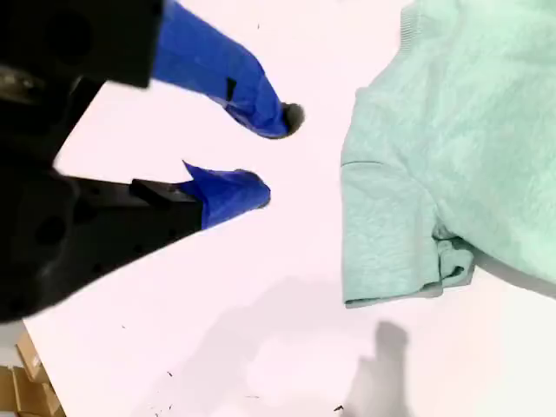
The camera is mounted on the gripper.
1. Which sits closer to the camera, pixel (82, 375) or pixel (254, 311), in this frame?
pixel (254, 311)
2. Which sits closer to the camera, pixel (403, 340) or pixel (247, 338), in this frame?
pixel (403, 340)
3. Which sits closer to the camera, pixel (194, 304) or pixel (409, 367), in this frame?
pixel (409, 367)
4. What's the camera depth reading for pixel (254, 358)?
~203 millimeters
